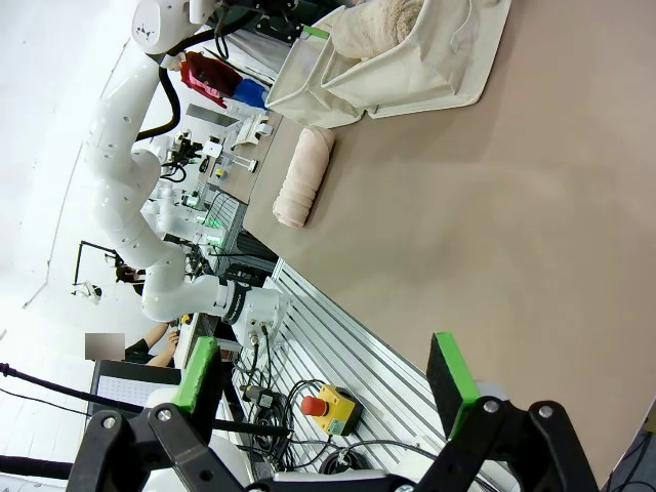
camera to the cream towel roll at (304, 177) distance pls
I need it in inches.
Around 29.1in.

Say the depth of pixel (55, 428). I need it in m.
Close to 2.592m.

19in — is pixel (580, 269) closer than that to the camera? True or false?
True.

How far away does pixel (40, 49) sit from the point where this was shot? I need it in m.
Its depth is about 3.333m.

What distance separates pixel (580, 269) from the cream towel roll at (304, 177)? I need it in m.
Around 0.563m, point to point.

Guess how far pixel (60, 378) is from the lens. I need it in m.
I'd say 3.123m.

